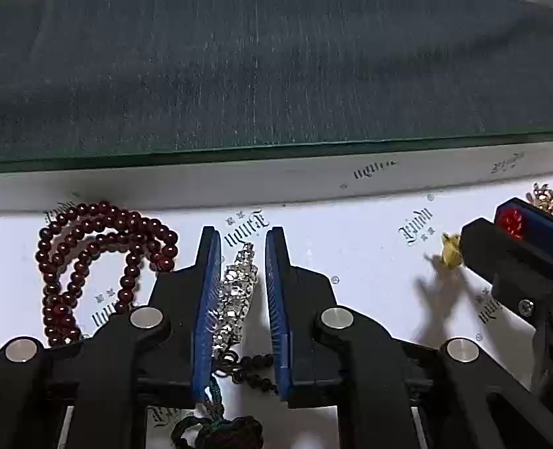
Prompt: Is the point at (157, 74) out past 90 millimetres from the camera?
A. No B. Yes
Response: B.

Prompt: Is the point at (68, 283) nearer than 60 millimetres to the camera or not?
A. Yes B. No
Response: B.

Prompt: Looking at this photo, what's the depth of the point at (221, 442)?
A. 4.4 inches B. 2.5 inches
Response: A.

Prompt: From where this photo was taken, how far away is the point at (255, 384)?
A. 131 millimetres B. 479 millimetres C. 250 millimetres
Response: A.

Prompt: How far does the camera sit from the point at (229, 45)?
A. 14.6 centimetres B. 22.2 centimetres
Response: B.

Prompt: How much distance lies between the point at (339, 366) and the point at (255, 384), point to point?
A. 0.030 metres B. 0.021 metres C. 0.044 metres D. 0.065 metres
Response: D.

